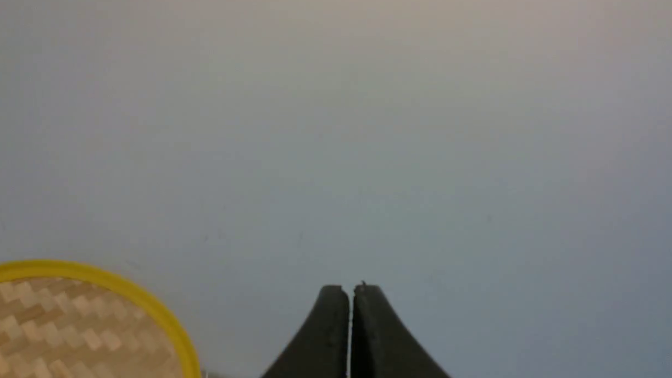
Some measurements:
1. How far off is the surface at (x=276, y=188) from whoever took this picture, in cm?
~60.6cm
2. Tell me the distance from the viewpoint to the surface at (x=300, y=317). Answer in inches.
~26.1in
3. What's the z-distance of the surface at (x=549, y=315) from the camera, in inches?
~27.0in
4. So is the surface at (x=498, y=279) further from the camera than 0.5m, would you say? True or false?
true
